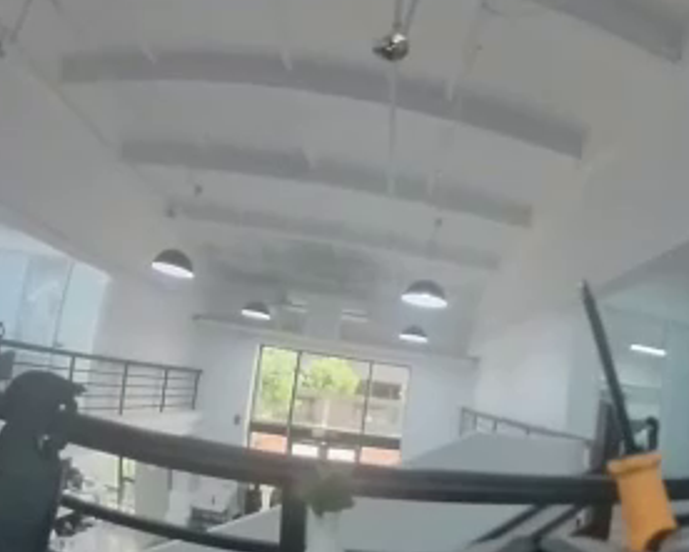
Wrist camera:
I want to know how far the spot at pixel [413, 11] is from the camera.
Options: 46.2 ft | 24.7 ft | 13.2 ft | 7.0 ft
Answer: 7.0 ft
Which one is closer to the lens, the spot at pixel [590, 256] or the spot at pixel [208, 333], in this image?
Options: the spot at pixel [208, 333] | the spot at pixel [590, 256]
Answer: the spot at pixel [590, 256]
Of the spot at pixel [183, 493] and the spot at pixel [355, 66], which lies nearer to the camera?
Options: the spot at pixel [355, 66] | the spot at pixel [183, 493]
Answer: the spot at pixel [355, 66]
